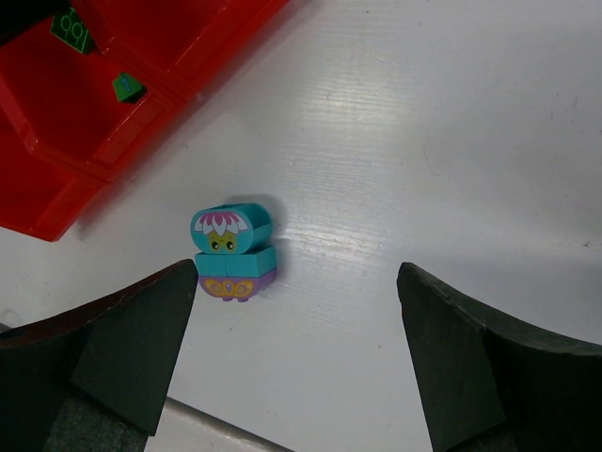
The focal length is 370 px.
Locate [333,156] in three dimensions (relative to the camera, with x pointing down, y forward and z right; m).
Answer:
(-0.052, 0.286, 0.019)

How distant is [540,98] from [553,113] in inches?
0.48

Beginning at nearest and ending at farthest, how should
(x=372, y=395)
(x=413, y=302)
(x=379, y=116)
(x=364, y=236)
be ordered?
(x=413, y=302) < (x=379, y=116) < (x=364, y=236) < (x=372, y=395)

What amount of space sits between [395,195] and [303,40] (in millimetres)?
136

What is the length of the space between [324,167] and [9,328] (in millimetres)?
532

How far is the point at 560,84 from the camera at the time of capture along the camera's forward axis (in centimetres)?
22.2

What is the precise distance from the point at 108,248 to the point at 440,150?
14.04 inches

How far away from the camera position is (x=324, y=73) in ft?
0.909

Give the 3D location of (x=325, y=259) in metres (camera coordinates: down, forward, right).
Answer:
(0.029, 0.305, 0.015)

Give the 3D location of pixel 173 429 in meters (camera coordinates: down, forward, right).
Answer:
(0.234, 0.416, -0.153)

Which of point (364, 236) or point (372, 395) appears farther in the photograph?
point (372, 395)

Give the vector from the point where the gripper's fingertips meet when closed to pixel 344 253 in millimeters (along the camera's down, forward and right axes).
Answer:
(5, 149, 35)

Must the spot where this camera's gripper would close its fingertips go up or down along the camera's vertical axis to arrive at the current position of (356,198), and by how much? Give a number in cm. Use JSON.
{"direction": "up", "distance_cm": 3.8}

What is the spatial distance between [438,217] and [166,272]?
7.83 inches

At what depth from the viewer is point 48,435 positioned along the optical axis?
7.0cm

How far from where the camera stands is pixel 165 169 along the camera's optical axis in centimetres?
35.4

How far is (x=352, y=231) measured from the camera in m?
0.292

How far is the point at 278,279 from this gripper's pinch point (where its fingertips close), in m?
0.181

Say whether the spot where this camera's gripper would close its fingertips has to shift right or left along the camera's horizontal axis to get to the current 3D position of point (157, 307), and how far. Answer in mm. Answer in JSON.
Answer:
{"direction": "left", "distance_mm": 41}

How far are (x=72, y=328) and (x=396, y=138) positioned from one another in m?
0.234

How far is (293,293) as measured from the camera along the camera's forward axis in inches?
12.74

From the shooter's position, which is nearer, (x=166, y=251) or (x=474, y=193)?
(x=474, y=193)

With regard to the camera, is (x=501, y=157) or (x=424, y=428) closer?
(x=501, y=157)

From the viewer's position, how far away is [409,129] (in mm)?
261

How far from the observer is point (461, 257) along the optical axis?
0.263 metres

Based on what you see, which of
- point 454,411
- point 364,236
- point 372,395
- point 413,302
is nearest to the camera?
point 454,411

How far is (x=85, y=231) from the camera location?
1.370 feet
